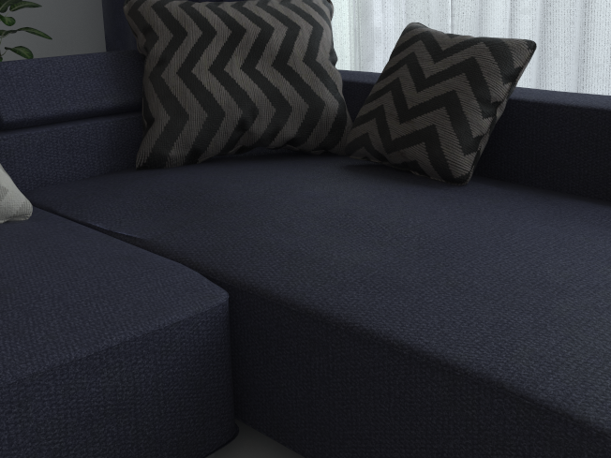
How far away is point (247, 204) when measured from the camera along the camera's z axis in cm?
172

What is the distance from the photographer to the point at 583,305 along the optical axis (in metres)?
1.21

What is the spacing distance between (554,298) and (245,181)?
86cm

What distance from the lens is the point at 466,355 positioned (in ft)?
3.66

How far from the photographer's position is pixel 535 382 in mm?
1043

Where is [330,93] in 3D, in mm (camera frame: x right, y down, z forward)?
(65, -362, 2192)

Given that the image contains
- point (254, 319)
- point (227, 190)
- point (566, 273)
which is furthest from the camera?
point (227, 190)

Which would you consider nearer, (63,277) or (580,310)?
(580,310)

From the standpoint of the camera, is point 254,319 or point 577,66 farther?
point 577,66

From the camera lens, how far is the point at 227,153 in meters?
2.19

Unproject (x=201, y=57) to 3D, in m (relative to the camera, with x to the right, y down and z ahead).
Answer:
(-0.27, -0.45, 2.15)

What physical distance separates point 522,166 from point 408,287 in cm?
75

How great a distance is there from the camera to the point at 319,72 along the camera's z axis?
7.16 ft

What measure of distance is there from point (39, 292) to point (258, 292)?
1.12ft

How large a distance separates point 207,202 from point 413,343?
0.74 metres

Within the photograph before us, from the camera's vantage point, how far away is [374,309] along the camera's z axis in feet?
4.14

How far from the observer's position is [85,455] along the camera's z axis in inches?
49.4

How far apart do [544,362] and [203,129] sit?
1.25 metres

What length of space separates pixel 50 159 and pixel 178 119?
0.32 metres

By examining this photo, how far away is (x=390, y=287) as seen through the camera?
4.32 ft

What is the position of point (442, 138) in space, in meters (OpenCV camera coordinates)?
(0.31, -0.20, 1.84)

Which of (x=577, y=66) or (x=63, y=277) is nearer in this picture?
(x=63, y=277)

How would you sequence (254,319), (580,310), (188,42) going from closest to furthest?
(580,310)
(254,319)
(188,42)
